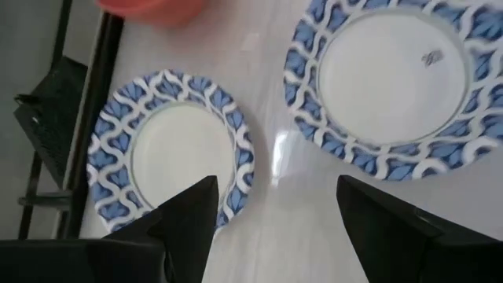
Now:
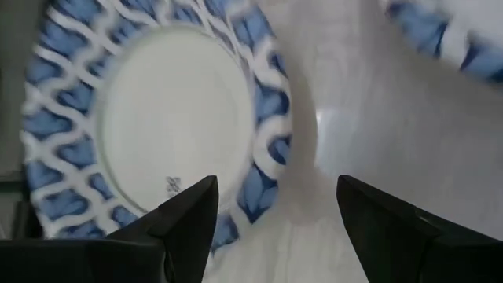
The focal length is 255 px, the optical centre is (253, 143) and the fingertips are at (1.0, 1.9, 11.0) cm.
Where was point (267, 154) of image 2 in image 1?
[242, 181]
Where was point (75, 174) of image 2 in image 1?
[118, 191]
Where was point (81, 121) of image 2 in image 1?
[121, 157]
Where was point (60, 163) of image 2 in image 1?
[110, 184]
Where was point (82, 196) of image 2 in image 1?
[124, 205]
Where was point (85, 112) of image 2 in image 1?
[124, 152]
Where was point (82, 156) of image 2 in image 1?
[122, 180]
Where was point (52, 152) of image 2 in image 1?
[105, 177]
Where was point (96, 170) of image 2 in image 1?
[130, 189]
